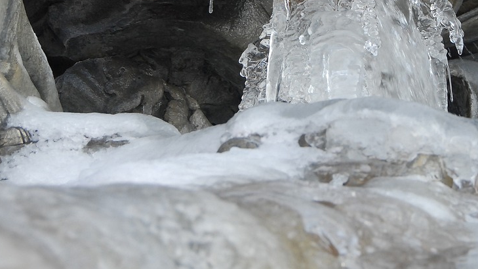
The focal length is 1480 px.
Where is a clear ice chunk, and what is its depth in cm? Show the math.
Pixel: (354, 26)
Edges: (240, 60), (448, 1)
Size in the image = sqrt((448 - 240)^2 + (60 - 1)^2) = 216 px
Real size ≈ 42.4 cm
Distance from the camera = focal length * real size / size in the image = 1480 * 42.4 / 216 = 290.5 cm
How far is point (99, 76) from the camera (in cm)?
316.4
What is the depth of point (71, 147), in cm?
231.4
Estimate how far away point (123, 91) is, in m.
3.161
